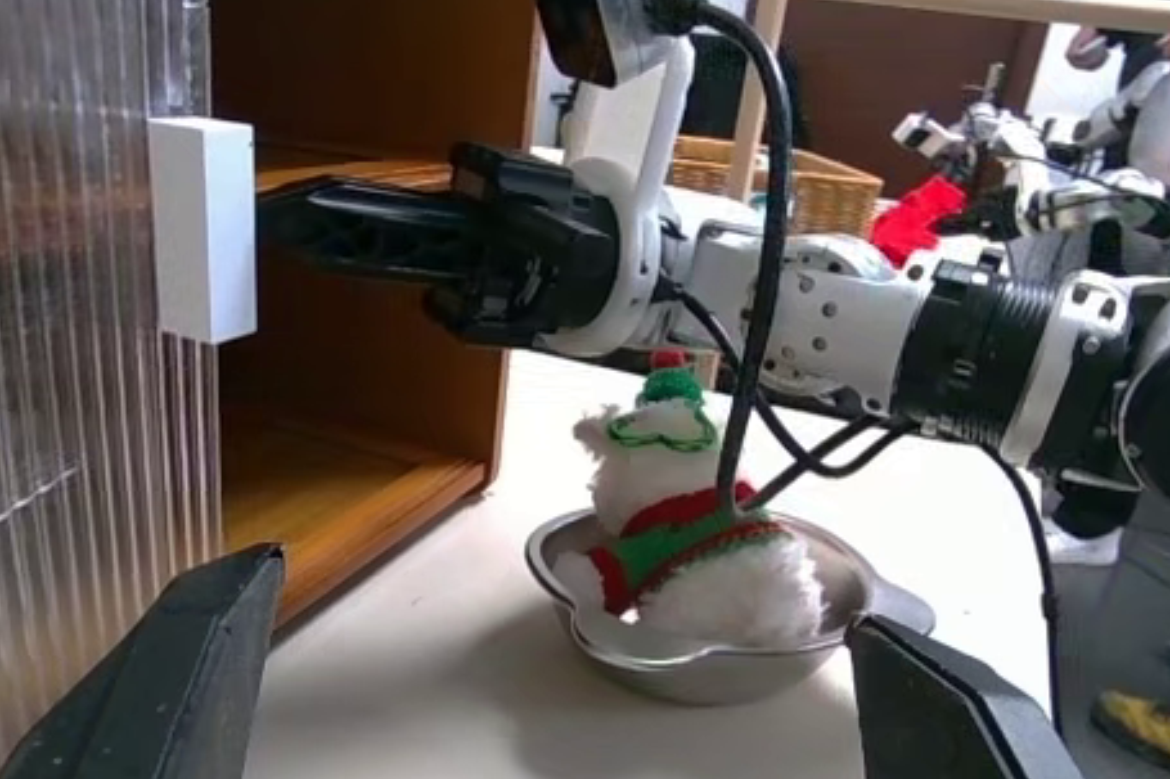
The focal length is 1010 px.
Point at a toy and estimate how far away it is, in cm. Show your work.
Position in the image: (700, 572)
Edges: (587, 419), (738, 646)
Size in the image = sqrt((738 - 587)**2 + (646 - 419)**2) = 273 px
True size ~ 10.5 cm
Distance from the camera = focal length * true size / size in the image = 1010 * 10.5 / 273 = 38.8 cm
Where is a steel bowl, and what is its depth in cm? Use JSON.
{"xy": [654, 662], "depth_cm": 34.6}
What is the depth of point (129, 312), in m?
0.251
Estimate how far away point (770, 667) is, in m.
0.352
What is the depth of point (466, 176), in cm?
31.4
